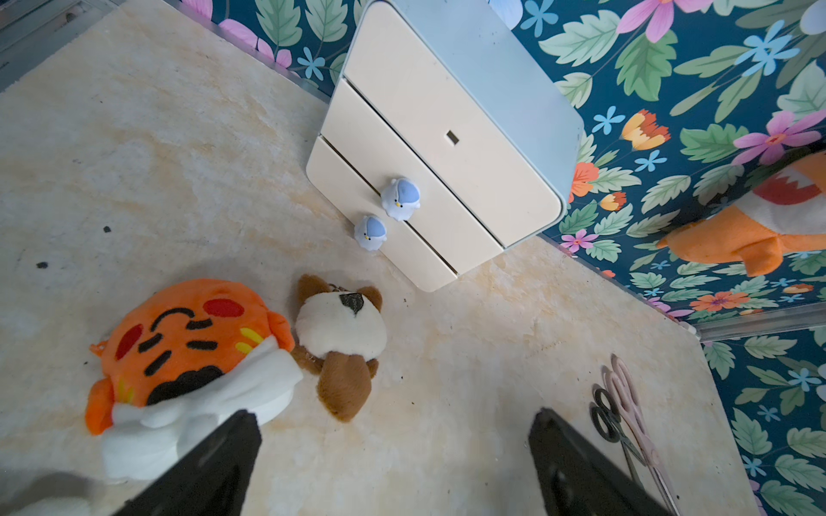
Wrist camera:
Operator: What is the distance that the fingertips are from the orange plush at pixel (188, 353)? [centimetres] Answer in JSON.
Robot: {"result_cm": 12.2}
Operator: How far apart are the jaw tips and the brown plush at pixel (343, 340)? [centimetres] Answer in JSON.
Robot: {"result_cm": 12.7}
